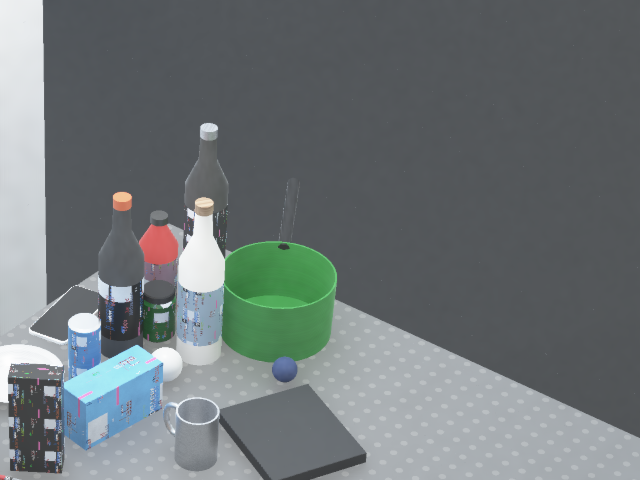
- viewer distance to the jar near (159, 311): 3.4 meters
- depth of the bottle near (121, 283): 3.3 meters
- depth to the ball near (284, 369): 3.4 meters
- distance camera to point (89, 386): 3.2 meters
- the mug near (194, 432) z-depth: 3.2 meters
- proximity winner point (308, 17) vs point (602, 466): point (602, 466)
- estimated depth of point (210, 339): 3.4 meters
